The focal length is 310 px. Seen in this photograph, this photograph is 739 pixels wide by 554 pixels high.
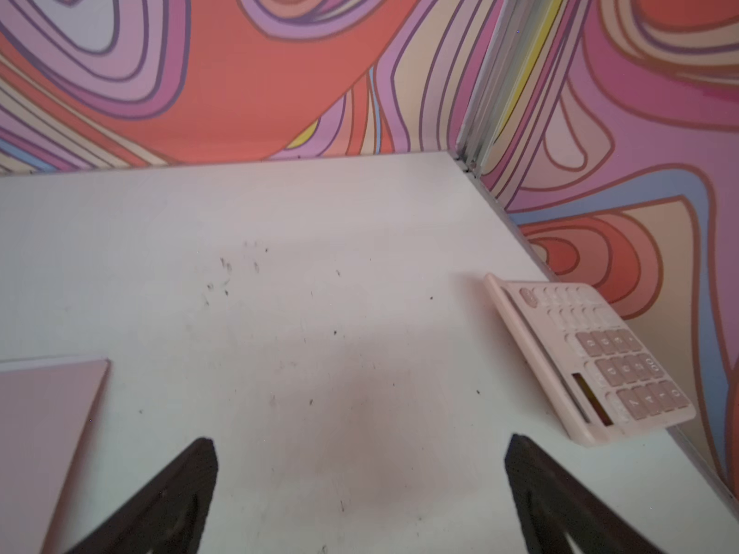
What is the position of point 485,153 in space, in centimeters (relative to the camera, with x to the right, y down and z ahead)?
(17.3, -17.4, 47.3)

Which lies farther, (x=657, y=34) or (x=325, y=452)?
(x=657, y=34)

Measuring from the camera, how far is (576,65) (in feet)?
1.085

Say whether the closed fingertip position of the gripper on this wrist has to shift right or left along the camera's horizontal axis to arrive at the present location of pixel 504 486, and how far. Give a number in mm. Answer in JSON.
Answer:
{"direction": "right", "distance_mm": 88}

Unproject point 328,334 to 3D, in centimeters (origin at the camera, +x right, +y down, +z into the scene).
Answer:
(-3.3, 4.2, 24.5)

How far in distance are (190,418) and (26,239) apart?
235 millimetres

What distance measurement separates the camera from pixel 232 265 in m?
0.276

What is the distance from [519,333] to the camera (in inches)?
8.20

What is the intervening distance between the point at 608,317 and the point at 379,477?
231 millimetres

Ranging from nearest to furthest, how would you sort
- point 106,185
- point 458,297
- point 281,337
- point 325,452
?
point 325,452 < point 281,337 < point 458,297 < point 106,185

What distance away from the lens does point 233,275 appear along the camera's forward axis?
26.9cm

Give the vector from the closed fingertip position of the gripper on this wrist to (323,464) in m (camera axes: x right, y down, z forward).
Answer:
(-0.024, 0.057, 0.096)

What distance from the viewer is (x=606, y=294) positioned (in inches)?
12.98

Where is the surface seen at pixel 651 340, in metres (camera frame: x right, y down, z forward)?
(0.258, 0.054, 0.294)

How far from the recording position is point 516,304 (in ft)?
0.794

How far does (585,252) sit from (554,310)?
132mm

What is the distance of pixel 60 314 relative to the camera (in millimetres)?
227

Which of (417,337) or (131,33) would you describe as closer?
(417,337)

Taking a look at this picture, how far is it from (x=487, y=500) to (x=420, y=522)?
4.4 centimetres

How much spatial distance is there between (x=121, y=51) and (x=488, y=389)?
0.450m

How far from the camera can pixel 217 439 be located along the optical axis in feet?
0.623

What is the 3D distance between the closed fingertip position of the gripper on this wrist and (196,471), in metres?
0.044

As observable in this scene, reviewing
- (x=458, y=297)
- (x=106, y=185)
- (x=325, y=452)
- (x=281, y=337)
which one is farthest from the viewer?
(x=106, y=185)

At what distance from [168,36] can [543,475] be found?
17.04 inches

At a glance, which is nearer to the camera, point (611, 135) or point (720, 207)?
point (720, 207)

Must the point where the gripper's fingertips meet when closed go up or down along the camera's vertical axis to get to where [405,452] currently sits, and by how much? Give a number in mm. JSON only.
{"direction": "down", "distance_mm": 55}

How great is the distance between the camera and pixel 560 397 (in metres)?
0.185
